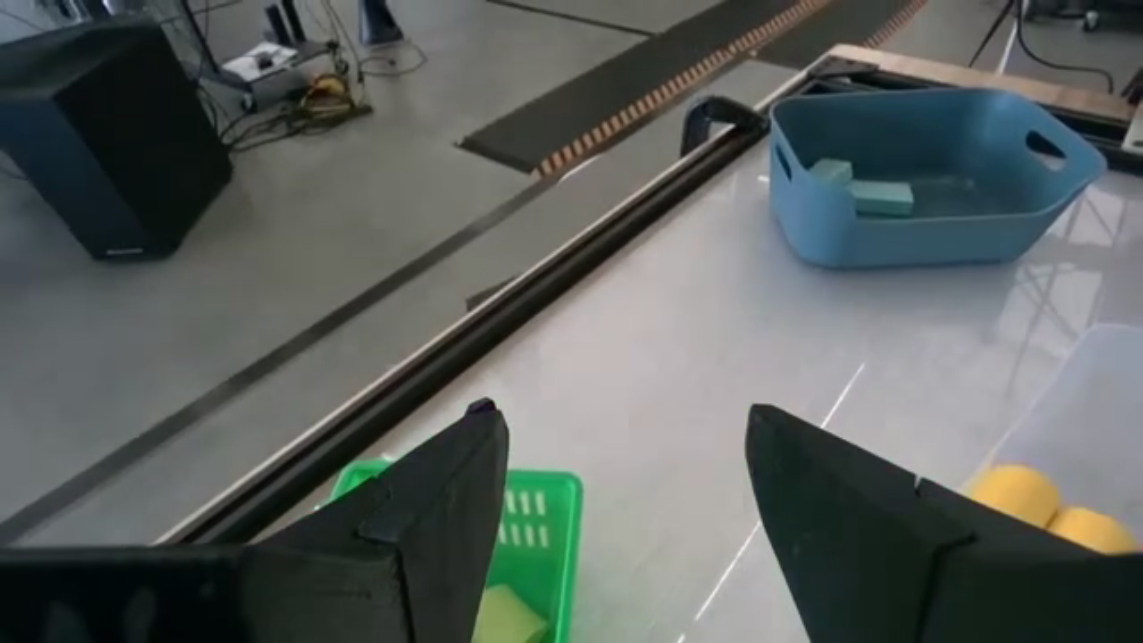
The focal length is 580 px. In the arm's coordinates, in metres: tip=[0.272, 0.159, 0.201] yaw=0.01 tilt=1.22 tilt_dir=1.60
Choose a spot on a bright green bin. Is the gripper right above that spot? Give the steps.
Bright green bin: pixel (538, 538)
Going straight down, the gripper lands: below the image
Error right in the image: about -0.037 m
Error up in the image: about 0.083 m
Image right, in the arm's axes = (cos(yaw), sin(yaw)) = (cos(0.01), sin(0.01)) = (1.000, 0.010)
Image up, in the arm's axes = (-sin(yaw), cos(yaw)) = (-0.010, 1.000)
Move = error right * image right + error up * image up = -0.037 * (1.000, 0.010) + 0.083 * (-0.010, 1.000) = (-0.038, 0.083) m
Goal = tip + move = (0.272, 0.159) + (-0.038, 0.083) = (0.234, 0.242) m
Distance to move = sqrt((-0.038)^2 + 0.083^2) = 0.091 m
Lined up (within 0.02 m)? 0.091 >= 0.02, so no
